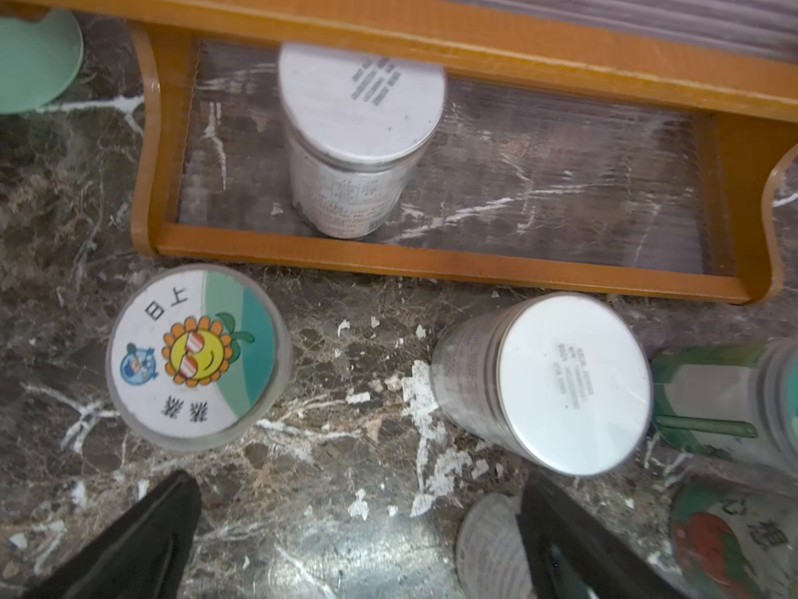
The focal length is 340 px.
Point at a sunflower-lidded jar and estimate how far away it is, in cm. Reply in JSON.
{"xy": [199, 345], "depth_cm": 16.1}
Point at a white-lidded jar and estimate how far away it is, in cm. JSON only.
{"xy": [362, 105], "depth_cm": 15.9}
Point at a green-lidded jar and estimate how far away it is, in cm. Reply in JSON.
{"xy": [752, 404], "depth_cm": 21.1}
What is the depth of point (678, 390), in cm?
25.3
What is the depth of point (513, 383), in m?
0.164
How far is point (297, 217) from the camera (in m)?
0.260
